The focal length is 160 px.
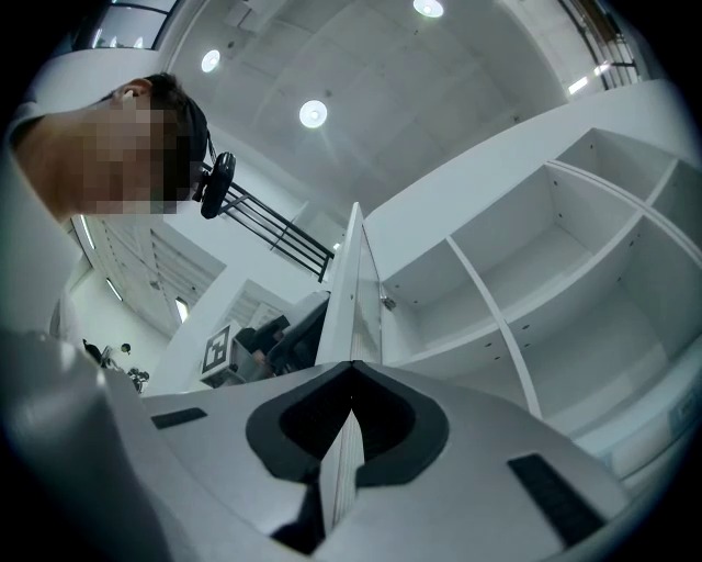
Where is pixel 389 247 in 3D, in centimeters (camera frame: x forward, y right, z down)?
(126.3, 31.1, -27.3)

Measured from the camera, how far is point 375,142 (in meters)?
3.313

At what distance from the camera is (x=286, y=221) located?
2.293 m

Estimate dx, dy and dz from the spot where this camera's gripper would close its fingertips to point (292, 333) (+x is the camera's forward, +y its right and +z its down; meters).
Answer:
(0.062, -0.055, 0.001)

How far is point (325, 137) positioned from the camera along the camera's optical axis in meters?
3.275

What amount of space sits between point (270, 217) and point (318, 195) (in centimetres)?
145.5

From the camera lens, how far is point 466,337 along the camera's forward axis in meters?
0.275

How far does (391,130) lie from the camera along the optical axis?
10.096 ft

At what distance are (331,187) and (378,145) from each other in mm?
1624

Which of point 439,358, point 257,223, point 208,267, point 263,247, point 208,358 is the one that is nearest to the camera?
point 208,358

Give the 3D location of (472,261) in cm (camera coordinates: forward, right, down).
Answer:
(49.9, 42.3, -7.1)

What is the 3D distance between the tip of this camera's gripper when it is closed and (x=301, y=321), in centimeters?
8.3

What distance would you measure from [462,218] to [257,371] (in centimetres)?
104.0

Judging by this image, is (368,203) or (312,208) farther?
(368,203)

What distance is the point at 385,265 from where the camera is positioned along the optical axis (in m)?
1.169

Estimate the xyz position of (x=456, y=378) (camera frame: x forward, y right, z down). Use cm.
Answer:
(40.7, 32.0, 28.8)

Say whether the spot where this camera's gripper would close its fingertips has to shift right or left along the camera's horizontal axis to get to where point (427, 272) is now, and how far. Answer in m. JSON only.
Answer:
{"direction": "right", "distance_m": 0.280}

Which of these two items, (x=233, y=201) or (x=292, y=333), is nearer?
(x=292, y=333)

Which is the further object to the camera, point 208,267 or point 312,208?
point 312,208

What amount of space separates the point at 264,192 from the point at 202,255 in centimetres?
213.9

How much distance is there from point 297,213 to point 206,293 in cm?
256.5

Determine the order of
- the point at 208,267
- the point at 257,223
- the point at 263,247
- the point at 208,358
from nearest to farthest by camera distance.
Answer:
1. the point at 208,358
2. the point at 208,267
3. the point at 263,247
4. the point at 257,223

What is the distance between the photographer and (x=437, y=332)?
1.867 ft

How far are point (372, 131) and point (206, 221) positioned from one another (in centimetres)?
402.8

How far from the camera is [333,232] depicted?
3848 mm

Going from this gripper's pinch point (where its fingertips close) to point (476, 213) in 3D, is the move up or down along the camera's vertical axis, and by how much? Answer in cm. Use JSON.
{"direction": "up", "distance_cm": 25.6}

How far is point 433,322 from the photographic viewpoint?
0.604m
